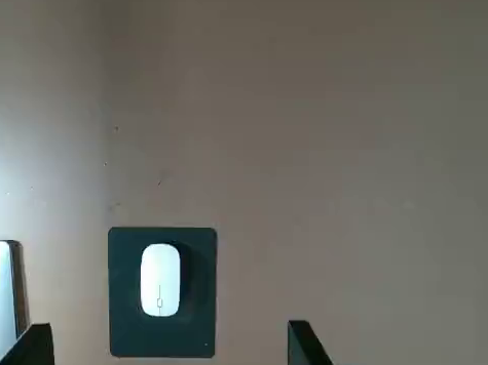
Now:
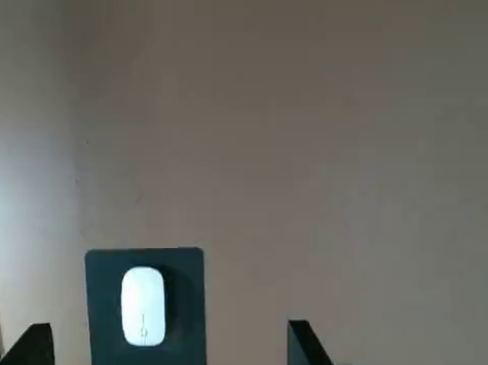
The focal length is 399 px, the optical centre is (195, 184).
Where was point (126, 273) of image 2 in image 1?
[146, 249]
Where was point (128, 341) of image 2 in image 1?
[145, 311]
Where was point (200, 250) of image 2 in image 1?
[214, 231]
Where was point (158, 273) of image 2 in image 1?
[175, 249]
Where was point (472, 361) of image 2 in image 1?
[456, 341]
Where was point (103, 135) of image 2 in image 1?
[130, 122]
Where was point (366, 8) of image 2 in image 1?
[374, 16]
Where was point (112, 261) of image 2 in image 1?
[133, 238]
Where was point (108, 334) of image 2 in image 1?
[126, 304]
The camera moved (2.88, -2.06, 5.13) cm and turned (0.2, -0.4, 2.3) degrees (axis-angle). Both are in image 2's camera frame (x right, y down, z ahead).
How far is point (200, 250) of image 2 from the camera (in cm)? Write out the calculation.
Match in image 1: (214, 231)
Lens distortion: small
Without the rotation = (214, 231) rotated by (-0.2, 0.4, -2.3) degrees = (219, 232)
Parallax in x = 219 - 200 = 19 px
Pixels from centre = 219 - 195 = 24 px
Depth = (focal length × move right - pixels from centre × move ahead) / parallax = (399 × 2.88 - 24 × 5.13) / 19 = (1149.12 - 123.12) / 19 = 1026 / 19 = 54.0 cm
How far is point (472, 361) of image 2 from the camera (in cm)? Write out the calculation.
Match in image 1: (456, 341)
Lens distortion: small
Without the rotation = (456, 341) rotated by (-0.2, 0.4, -2.3) degrees = (467, 333)
Parallax in y = 333 - 361 = -28 px
Pixels from centre = 333 - 184 = 149 px
Depth = (focal length × move down - pixels from centre × move ahead) / parallax = (399 × (-2.06) - 149 × 5.13) / (-28) = (-821.94 - 764.37) / (-28) = -1586.31 / (-28) = 56.7 cm
